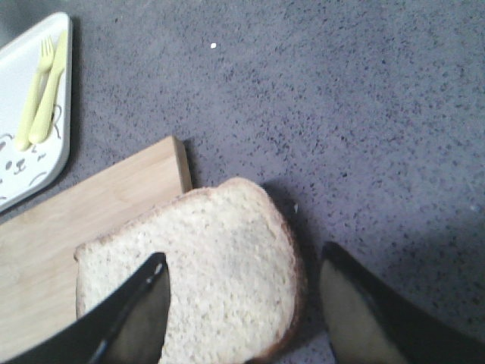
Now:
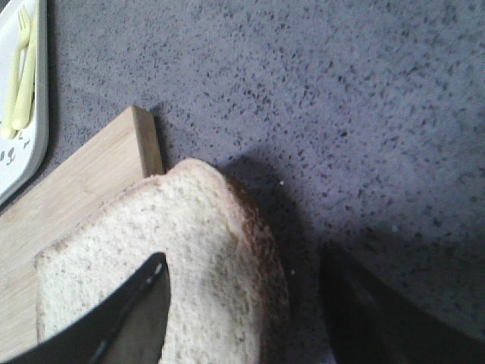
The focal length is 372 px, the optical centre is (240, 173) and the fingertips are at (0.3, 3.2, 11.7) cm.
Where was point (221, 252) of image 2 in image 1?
[263, 243]
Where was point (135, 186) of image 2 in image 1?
[187, 194]
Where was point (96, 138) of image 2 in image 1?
[133, 158]
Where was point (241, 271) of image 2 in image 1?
[279, 256]
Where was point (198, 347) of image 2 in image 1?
[243, 309]
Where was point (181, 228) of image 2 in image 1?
[229, 226]
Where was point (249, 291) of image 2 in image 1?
[286, 269]
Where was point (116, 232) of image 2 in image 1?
[167, 228]
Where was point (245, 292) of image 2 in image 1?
[282, 270]
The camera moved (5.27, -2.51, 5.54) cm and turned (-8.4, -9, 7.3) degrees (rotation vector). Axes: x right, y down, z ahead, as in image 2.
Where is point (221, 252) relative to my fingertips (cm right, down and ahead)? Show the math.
In image 1: (263, 243)
Lens distortion: small
With the camera's turn undone = (263, 243) rotated by (8.4, 9, -7.3) degrees = (327, 181)
Disparity in x = 327 - 221 = 106 px
Pixels from centre = 327 - 240 = 87 px
Depth = (focal length * move right - pixels from centre * move ahead) / disparity = (372 * 5.27 - 87 * 5.54) / 106 = (1960.44 - 481.98) / 106 = 1478.46 / 106 = 13.9 cm
Right of the camera = (x - centre x) * depth / focal length = (221 - 240) * 13.9 / 372 = -0.7 cm
Down from the camera = (y - centre y) * depth / focal length = (252 - 173) * 13.9 / 372 = 3.0 cm
Offset = (right, down, depth) - fingertips = (-0.7, 3.0, 13.9) - (0.3, 3.2, 11.7) = (-1.0, -0.2, 2.2) cm
Between the fingers? no
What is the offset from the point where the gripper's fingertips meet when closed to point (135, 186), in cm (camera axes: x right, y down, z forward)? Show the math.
In image 1: (187, 194)
Lens distortion: small
With the camera's turn undone = (187, 194) rotated by (8.4, 9, -7.3) degrees = (245, 142)
Disparity in x = 245 - 135 = 110 px
Pixels from centre = 245 - 240 = 5 px
Depth = (focal length * move right - pixels from centre * move ahead) / disparity = (372 * 5.27 - 5 * 5.54) / 110 = (1960.44 - 27.7) / 110 = 1932.74 / 110 = 17.6 cm
Right of the camera = (x - centre x) * depth / focal length = (135 - 240) * 17.6 / 372 = -5.0 cm
Down from the camera = (y - centre y) * depth / focal length = (186 - 173) * 17.6 / 372 = 0.6 cm
Offset = (right, down, depth) - fingertips = (-5.0, 0.6, 17.6) - (0.3, 3.2, 11.7) = (-5.3, -2.6, 5.9) cm
Between the fingers? no
